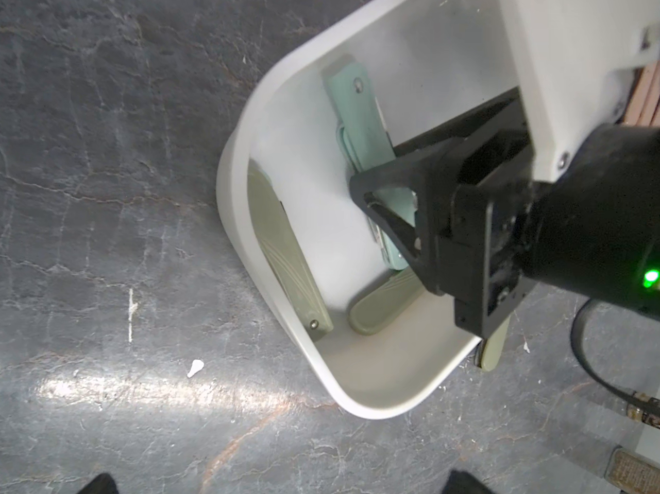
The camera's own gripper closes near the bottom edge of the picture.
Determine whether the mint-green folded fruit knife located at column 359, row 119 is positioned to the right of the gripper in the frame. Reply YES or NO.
YES
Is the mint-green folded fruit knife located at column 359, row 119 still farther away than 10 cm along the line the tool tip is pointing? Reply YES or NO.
YES
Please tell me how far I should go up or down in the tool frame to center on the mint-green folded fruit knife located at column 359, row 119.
8.1 cm up.
